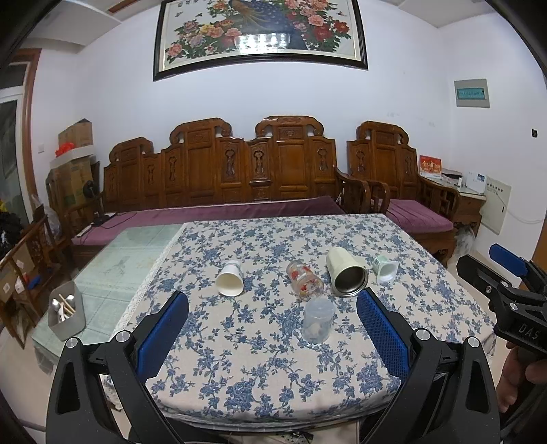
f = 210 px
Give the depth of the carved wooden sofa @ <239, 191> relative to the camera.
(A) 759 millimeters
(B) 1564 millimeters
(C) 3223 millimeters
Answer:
B
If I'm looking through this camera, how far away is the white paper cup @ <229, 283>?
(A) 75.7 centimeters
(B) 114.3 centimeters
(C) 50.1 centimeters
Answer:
C
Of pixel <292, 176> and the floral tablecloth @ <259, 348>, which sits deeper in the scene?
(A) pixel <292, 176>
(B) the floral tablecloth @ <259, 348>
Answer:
A
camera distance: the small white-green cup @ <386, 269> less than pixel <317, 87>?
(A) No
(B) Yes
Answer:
B
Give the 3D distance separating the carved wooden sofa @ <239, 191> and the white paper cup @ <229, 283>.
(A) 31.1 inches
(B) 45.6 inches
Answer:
B
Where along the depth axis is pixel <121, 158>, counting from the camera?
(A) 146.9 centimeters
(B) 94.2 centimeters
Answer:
A
